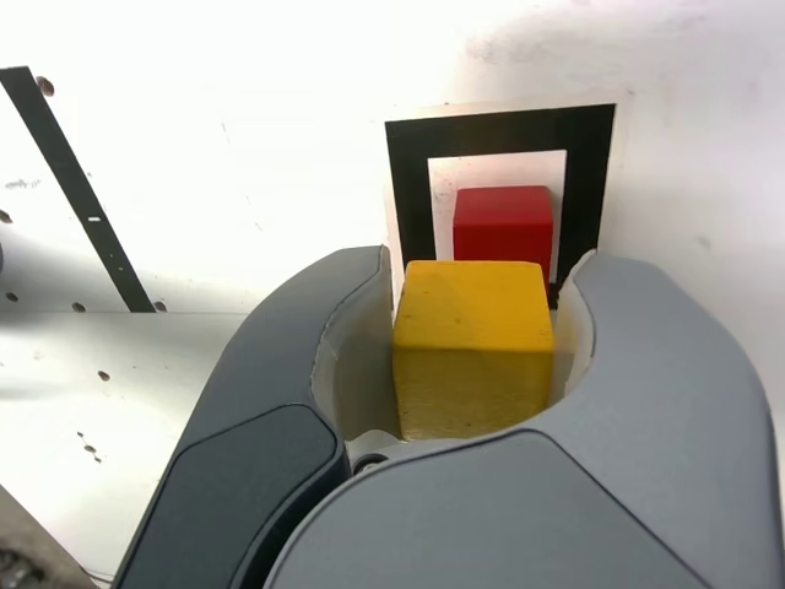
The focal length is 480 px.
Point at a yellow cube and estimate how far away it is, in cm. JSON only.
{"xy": [472, 336], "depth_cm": 11.1}
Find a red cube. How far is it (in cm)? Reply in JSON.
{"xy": [505, 221], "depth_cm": 19.4}
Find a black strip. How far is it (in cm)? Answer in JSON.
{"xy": [26, 97], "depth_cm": 24.0}
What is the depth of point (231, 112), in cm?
22.6
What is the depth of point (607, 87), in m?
0.193
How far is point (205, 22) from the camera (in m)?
0.205
